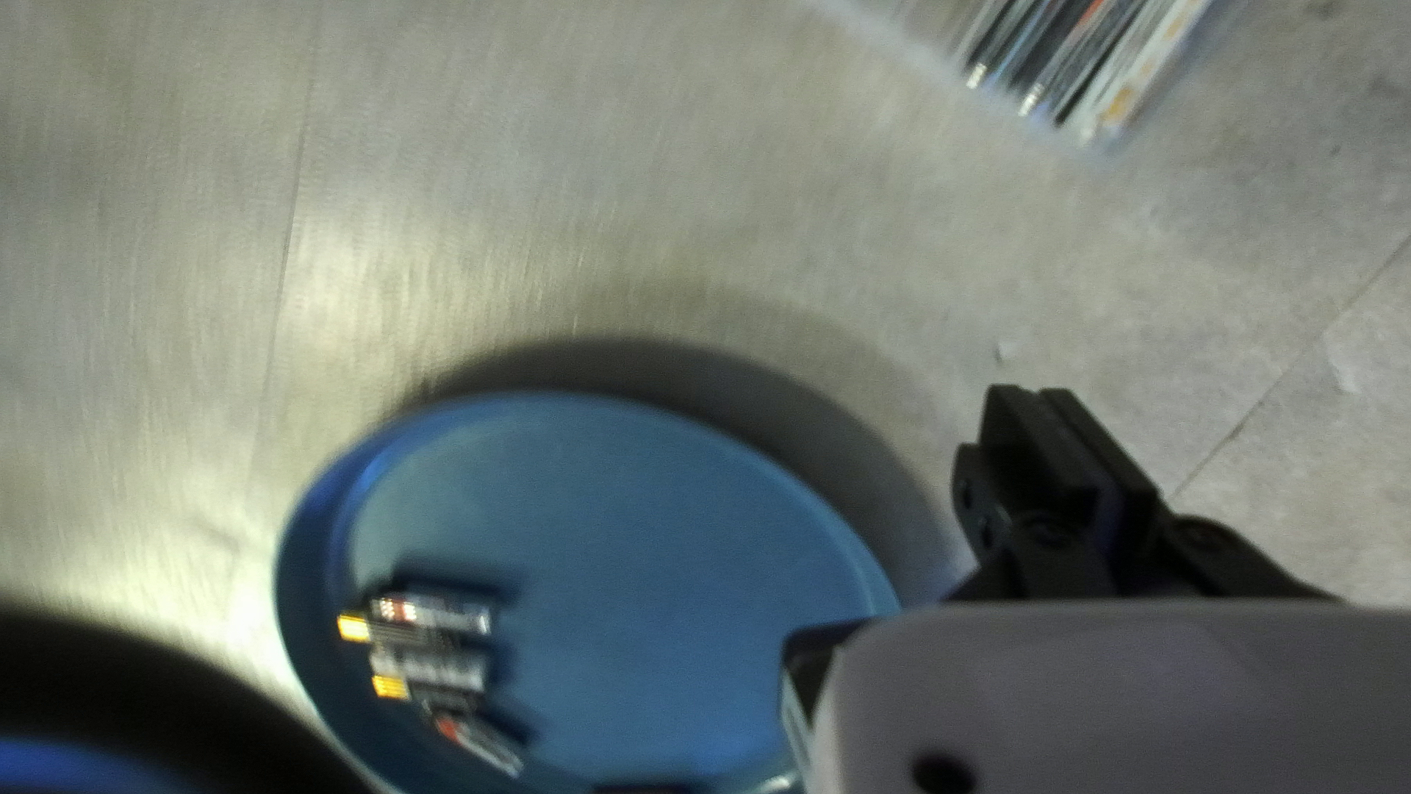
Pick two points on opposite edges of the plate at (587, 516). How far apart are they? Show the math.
True size ≈ 23.8 cm
Edge pixels: (275, 595), (893, 589)
Size in the image = √((893 - 275)² + (595 - 589)²) = 618 px
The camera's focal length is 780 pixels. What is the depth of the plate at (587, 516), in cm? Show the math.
Depth = focal length × true size / size in the image = 780 × 23.8 / 618 = 30.0 cm
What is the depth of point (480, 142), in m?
0.234
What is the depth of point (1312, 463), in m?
0.250
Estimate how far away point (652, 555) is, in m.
0.298
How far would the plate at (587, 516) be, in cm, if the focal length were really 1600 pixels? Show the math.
Depth = focal length × true size / size in the image = 1600 × 23.8 / 618 = 61.6 cm
